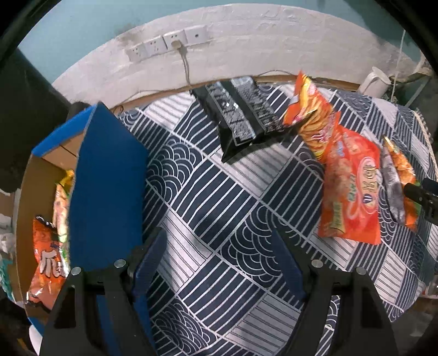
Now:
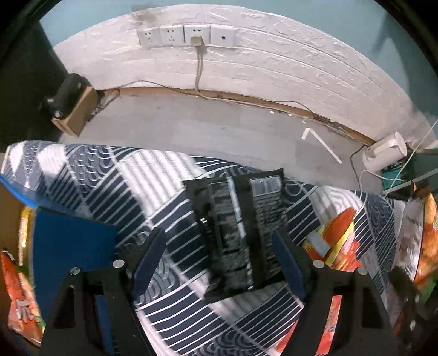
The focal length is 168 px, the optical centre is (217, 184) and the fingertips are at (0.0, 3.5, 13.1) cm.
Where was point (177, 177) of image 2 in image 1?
[186, 101]
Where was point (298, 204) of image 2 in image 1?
[272, 94]
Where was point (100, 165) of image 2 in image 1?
[129, 119]
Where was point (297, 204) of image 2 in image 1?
[272, 94]
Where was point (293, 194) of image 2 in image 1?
[266, 89]
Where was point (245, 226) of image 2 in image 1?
[234, 99]
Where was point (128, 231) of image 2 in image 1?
[158, 147]
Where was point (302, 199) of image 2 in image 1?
[274, 91]
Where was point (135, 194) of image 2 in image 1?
[160, 123]
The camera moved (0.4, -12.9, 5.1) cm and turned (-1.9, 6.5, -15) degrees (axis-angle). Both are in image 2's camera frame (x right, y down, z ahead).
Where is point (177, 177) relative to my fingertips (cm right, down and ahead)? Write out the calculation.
Same point in image 1: (186, 101)
Lens distortion: too large to triangulate
Depth ≈ 15.7 cm
Right of the camera = (x − centre x) × depth ÷ focal length = (177 − 217) × 15.7 ÷ 168 = -3.7 cm
Down from the camera = (y − centre y) × depth ÷ focal length = (177 − 184) × 15.7 ÷ 168 = -0.7 cm
From the fingertips = (right, down, depth) − fingertips = (-3.7, -0.7, 15.7) − (0.0, 3.5, 13.1) = (-3.7, -4.2, 2.6) cm
Between the fingers? no
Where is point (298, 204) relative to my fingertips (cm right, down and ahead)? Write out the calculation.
Same point in image 1: (272, 94)
Lens distortion: too large to triangulate
Depth ≈ 15.3 cm
Right of the camera ≈ 8.1 cm
Down from the camera ≈ 1.9 cm
From the fingertips = (right, down, depth) − fingertips = (8.1, 1.9, 15.3) − (0.0, 3.5, 13.1) = (8.1, -1.6, 2.2) cm
Between the fingers? no
